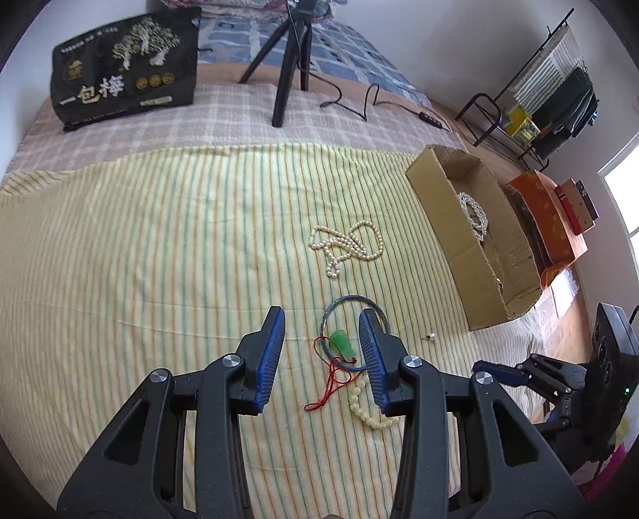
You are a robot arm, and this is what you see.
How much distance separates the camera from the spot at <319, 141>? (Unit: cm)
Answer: 30.8 cm.
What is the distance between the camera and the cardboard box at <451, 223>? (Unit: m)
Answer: 0.275 m.
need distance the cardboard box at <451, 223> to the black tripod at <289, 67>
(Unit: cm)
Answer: 29.4 cm.
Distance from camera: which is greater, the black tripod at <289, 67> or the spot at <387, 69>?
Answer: The spot at <387, 69>.
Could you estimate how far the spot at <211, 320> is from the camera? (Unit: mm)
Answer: 176 mm.
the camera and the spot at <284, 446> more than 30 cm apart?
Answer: No.
